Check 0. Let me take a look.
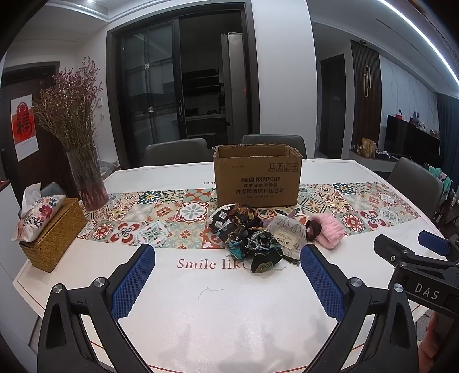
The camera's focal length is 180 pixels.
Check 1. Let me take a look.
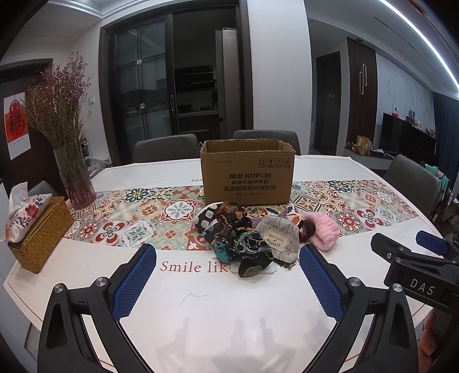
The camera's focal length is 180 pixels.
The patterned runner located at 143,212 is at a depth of 47.0 centimeters.
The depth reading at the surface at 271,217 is 33.7 centimeters.
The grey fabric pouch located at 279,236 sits 32.3 centimeters from the camera.
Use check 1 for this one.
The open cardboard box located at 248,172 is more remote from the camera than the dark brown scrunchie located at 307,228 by 9.4 centimeters.
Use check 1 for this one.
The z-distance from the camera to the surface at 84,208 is 49.9 centimeters.
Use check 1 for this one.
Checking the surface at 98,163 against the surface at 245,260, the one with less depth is the surface at 245,260.
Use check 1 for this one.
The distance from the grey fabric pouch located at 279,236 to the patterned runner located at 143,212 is 37.6 centimeters.
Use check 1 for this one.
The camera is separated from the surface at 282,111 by 146.6 centimeters.
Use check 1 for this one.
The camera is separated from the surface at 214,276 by 29.4 centimeters.
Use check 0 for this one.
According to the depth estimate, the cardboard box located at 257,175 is 44.8 centimeters from the camera.
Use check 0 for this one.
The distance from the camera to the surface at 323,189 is 57.4 centimeters.
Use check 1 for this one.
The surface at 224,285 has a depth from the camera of 27.6 centimeters.
